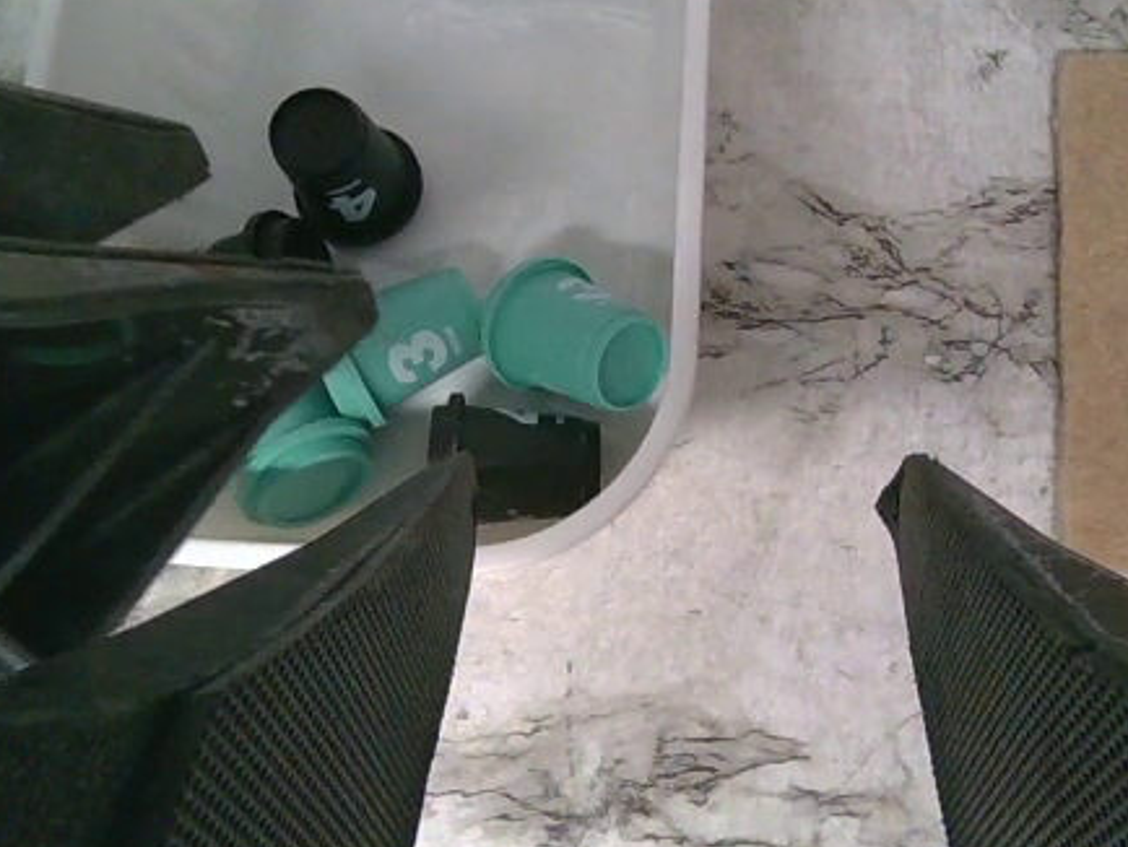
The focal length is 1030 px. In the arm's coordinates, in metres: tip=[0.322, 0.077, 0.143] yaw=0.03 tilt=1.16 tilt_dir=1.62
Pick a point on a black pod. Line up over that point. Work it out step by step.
Black pod: at (357, 177)
Spot straight below the gripper: (707, 572)
Error right in the image ≈ -0.089 m
Error up in the image ≈ 0.098 m
Image right, in the arm's axes = (cos(yaw), sin(yaw)) = (cos(0.03), sin(0.03)) = (1.000, 0.030)
Image up, in the arm's axes = (-sin(yaw), cos(yaw)) = (-0.030, 1.000)
Move = error right · image right + error up · image up = -0.089 · (1.000, 0.030) + 0.098 · (-0.030, 1.000) = (-0.092, 0.095) m
New position = tip + move = (0.322, 0.077) + (-0.092, 0.095) = (0.230, 0.172) m
Distance to move = √((-0.092)² + 0.095²) = 0.132 m
Already lined up (within 0.02 m)? 0.132 ≥ 0.02, so no
